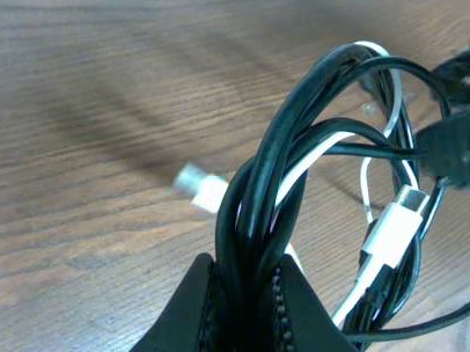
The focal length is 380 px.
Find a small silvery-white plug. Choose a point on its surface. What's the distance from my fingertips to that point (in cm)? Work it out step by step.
Where the fingertips would meet: at (243, 277), depth ~ 9.5 cm
Small silvery-white plug: at (199, 183), depth ~ 31.5 cm
Forward = object depth - fingertip depth = 31.5 - 9.5 = 22.0 cm
Right of the fingertips ~ -3.9 cm
Down from the fingertips ~ -0.1 cm
Total distance = sqrt(forward**2 + right**2 + down**2) = sqrt(22.0**2 + (-3.9)**2 + (-0.1)**2) = 22.3 cm
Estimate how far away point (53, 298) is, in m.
0.252
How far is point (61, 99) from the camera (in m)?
0.295
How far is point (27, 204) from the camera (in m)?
0.264
